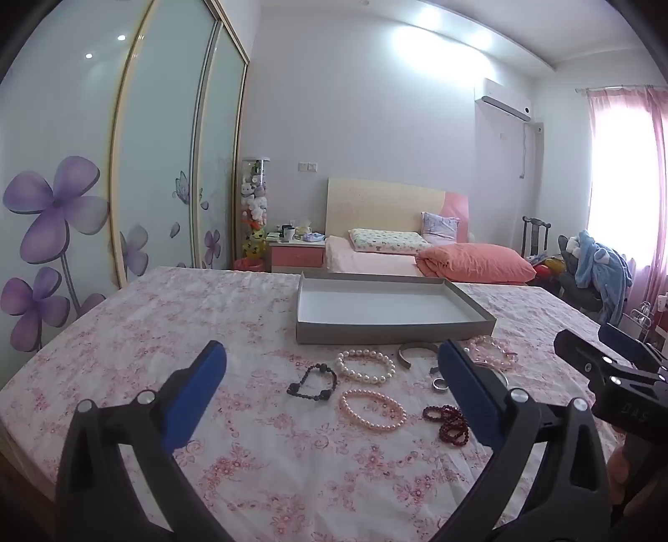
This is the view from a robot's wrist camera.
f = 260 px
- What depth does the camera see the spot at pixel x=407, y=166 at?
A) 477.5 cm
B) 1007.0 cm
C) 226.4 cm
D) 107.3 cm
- C
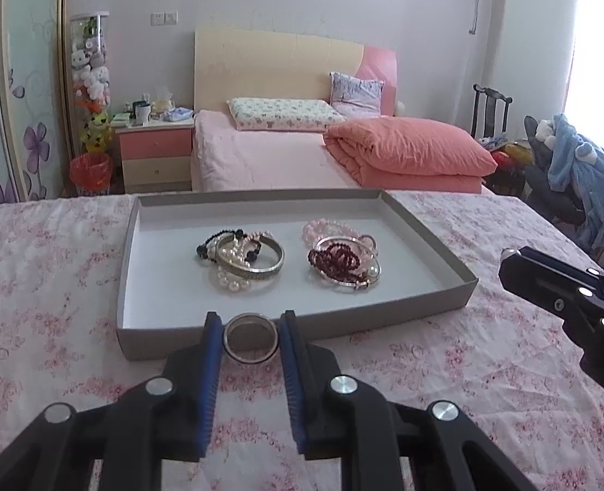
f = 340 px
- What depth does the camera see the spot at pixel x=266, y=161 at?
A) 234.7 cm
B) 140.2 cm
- B
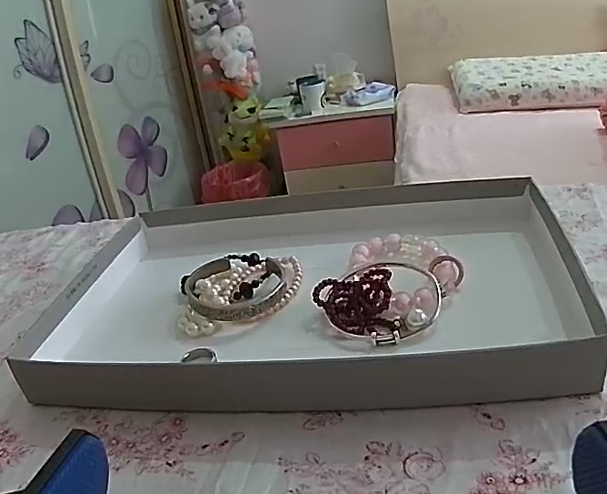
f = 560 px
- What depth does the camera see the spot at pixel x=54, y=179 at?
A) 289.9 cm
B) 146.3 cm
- B
